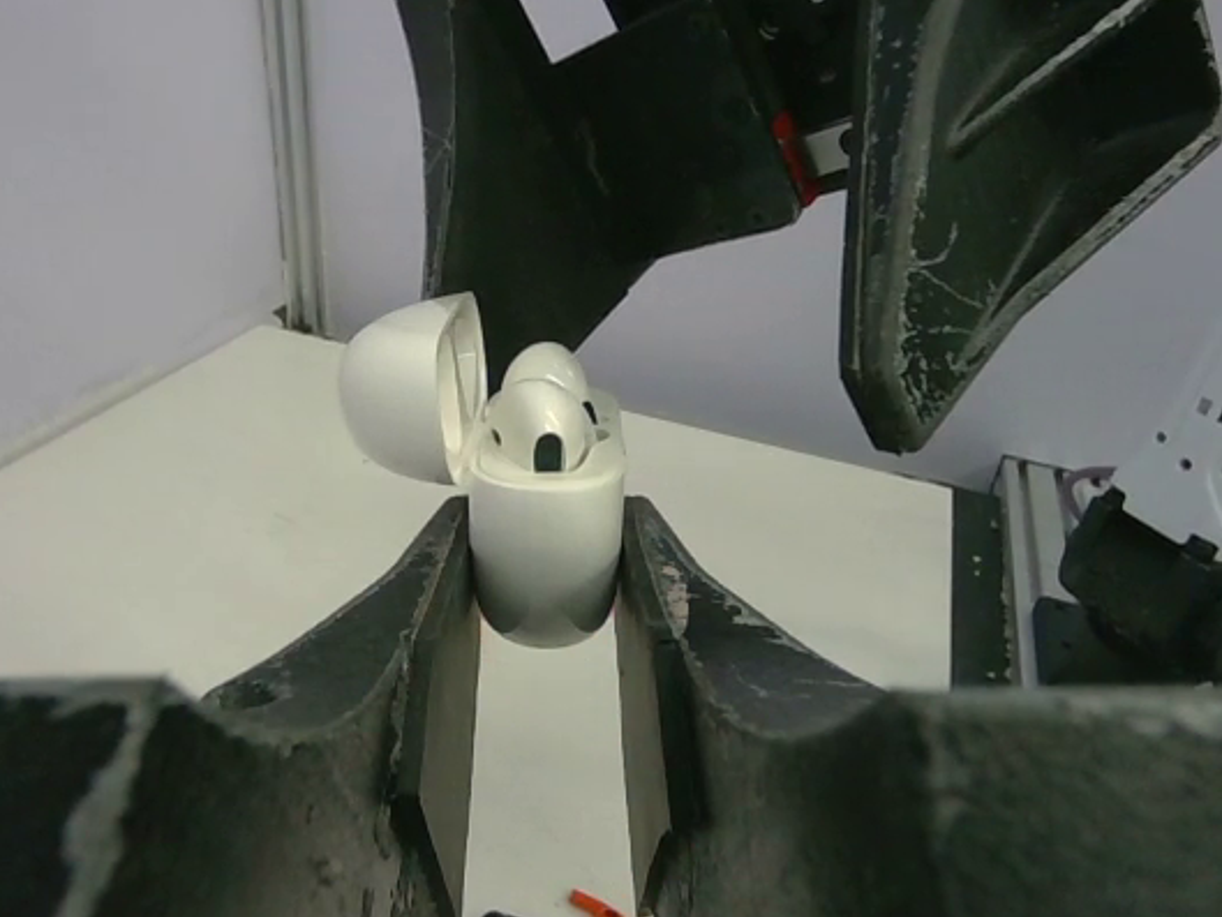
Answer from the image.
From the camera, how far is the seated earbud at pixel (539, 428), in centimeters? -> 11.3
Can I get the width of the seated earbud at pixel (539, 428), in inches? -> 0.5
